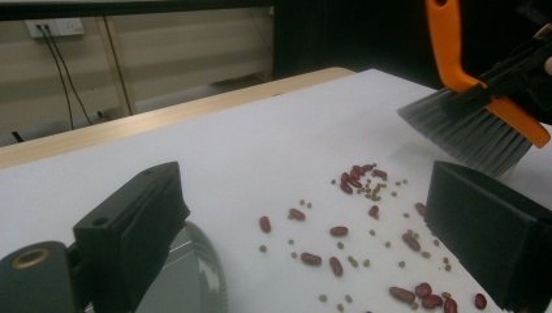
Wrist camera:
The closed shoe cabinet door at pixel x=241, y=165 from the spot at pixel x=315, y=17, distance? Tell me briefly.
I don't see any closed shoe cabinet door in this image.
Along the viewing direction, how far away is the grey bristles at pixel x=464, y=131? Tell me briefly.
The grey bristles at pixel x=464, y=131 sits about 301 mm away.
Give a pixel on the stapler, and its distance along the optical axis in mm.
I don't see a stapler.
